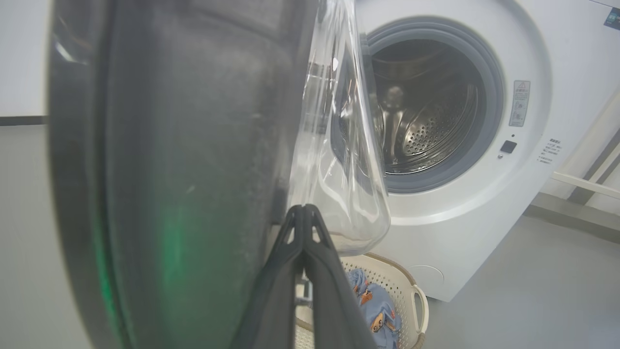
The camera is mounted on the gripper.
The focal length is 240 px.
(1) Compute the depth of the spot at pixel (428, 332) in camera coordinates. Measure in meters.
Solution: 0.564m
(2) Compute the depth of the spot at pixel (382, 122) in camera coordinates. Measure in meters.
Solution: 0.529m
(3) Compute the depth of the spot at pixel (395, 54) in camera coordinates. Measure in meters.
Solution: 0.441m
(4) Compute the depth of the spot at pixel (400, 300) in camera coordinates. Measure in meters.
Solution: 0.541m
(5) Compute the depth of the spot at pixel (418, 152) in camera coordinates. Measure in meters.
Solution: 0.526m
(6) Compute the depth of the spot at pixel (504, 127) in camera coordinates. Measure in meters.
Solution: 0.439m
